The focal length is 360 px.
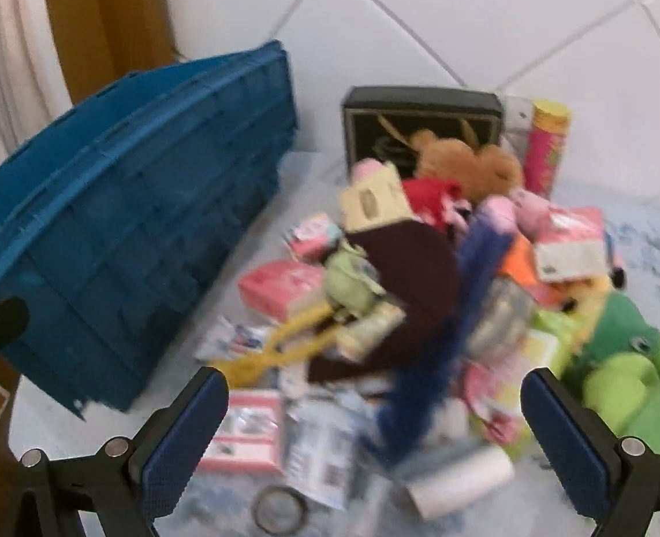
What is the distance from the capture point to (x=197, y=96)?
14.59 inches

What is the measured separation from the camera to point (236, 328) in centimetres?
46.8

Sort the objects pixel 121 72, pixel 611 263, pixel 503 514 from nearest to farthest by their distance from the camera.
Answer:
pixel 503 514 < pixel 611 263 < pixel 121 72

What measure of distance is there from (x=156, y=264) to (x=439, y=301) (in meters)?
0.306

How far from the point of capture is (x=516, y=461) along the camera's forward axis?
30.0cm

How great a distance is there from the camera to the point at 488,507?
0.273 metres

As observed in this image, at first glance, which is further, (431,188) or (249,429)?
(431,188)

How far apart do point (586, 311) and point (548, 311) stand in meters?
0.048

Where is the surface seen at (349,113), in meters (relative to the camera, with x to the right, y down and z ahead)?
(0.028, -0.266, 0.574)

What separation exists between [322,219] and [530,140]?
37.1 centimetres

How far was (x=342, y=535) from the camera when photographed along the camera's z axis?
11.09 inches

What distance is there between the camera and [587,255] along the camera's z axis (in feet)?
1.006

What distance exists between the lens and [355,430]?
0.313m

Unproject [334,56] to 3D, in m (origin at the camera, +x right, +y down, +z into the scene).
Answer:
(-0.004, -0.443, 0.653)

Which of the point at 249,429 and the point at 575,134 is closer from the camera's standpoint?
the point at 249,429

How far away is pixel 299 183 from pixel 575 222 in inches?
21.22

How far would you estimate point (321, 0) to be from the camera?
1.870 ft

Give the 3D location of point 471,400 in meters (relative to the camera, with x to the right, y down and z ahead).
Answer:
(0.146, 0.141, 0.337)

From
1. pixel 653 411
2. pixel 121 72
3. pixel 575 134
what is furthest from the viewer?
pixel 121 72

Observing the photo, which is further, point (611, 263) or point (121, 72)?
point (121, 72)

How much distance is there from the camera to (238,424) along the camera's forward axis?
33.7 cm

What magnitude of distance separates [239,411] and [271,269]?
18.8 cm

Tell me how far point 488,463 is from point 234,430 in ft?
0.830
